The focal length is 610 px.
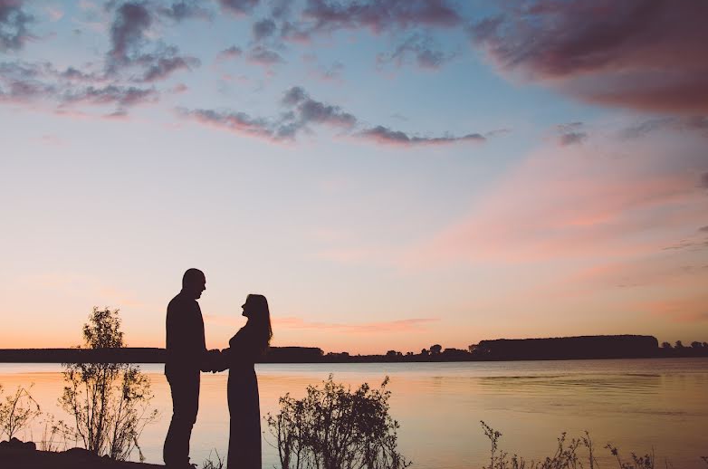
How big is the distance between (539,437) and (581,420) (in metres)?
9.55

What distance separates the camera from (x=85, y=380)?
16.7 meters

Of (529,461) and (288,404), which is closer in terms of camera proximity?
(288,404)

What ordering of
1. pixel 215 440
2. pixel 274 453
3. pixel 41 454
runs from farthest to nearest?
pixel 215 440
pixel 274 453
pixel 41 454

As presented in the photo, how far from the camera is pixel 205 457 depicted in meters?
27.5

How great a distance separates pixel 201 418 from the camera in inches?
1705

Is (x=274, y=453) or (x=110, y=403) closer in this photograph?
(x=110, y=403)

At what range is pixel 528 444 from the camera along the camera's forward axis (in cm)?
3265

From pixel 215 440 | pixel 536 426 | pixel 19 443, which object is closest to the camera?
pixel 19 443

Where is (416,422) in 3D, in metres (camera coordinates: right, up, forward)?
(4.23, -12.87, 41.61)

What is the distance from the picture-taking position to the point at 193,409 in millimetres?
8863

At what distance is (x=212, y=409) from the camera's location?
48874 millimetres

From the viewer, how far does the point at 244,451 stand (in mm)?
8566

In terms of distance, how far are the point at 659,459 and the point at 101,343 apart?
25.1 meters

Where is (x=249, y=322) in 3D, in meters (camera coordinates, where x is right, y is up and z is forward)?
(-1.46, -1.24, 8.47)

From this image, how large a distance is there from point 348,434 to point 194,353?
6.58 metres

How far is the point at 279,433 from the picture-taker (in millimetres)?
14893

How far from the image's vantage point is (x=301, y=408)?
14.6m

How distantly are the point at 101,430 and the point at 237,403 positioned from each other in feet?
33.0

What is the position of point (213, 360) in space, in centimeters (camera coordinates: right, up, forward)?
(-204, -184, 880)

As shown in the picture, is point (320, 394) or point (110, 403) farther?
point (110, 403)

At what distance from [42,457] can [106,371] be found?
4698mm

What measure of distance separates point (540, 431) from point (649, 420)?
1060 cm
